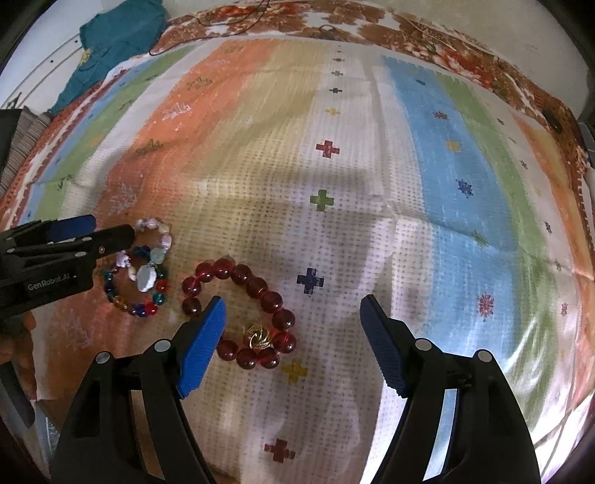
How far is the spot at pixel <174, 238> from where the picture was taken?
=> about 15.5 centimeters
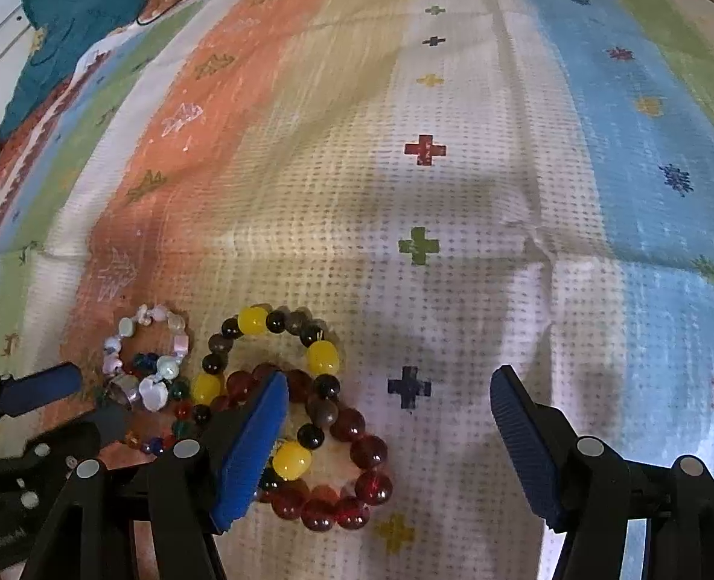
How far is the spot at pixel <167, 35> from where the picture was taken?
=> about 34.5 centimeters
